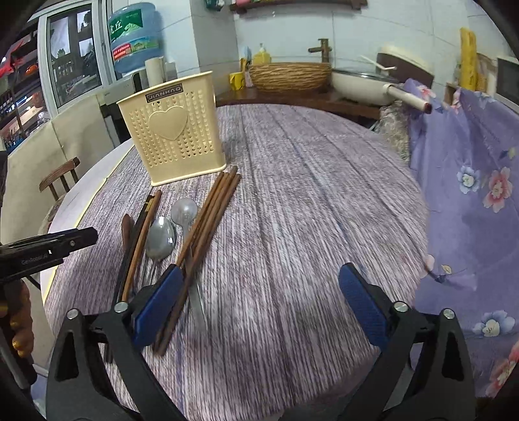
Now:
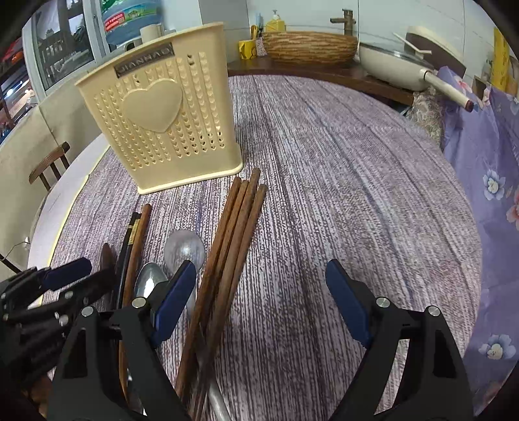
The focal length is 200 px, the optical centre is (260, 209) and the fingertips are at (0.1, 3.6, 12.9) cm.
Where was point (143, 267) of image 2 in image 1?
[156, 221]
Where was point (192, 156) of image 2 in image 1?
[192, 157]
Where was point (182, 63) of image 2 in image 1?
[187, 97]
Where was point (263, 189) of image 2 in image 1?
[238, 176]
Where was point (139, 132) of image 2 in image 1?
[158, 139]
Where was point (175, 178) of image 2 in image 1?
[179, 174]
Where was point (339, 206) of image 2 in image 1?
[289, 184]
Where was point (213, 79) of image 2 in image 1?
[206, 107]
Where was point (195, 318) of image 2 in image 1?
[187, 241]
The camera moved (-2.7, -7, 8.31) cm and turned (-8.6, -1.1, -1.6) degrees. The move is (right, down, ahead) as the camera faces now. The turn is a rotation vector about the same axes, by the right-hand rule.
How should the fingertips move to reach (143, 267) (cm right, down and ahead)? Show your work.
Same point in image 1: (156, 221)
Lens distortion: too large to triangulate
Depth by eye ≈ 13.9 cm
Right of the camera ≈ -9.6 cm
Down from the camera ≈ 4.8 cm
Offset = (right, down, depth) − fingertips = (-9.6, 4.8, 13.9) − (0.1, 3.6, 12.9) = (-9.7, 1.2, 1.0) cm
Between the fingers? no
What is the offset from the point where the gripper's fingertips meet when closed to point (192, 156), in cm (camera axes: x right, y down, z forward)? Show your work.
Same point in image 1: (192, 157)
Lens distortion: small
With the camera's turn undone = (192, 157) rotated by (8.6, 1.1, 1.6) degrees = (195, 122)
Disparity in y = 122 − 156 = -34 px
Pixels from centre = 122 − 209 = -87 px
Depth = (focal length × move down − pixels from centre × move ahead) ÷ disparity = (200 × (-7) − (-87) × 8.31) ÷ (-34) = (-1400 − (-722.97)) ÷ (-34) = -677.03 ÷ (-34) = 19.9 cm
Right of the camera ≈ -7.2 cm
Down from the camera ≈ -5.6 cm
Offset = (right, down, depth) − fingertips = (-7.2, -5.6, 19.9) − (0.1, 3.6, 12.9) = (-7.3, -9.2, 7.0) cm
Between the fingers? no
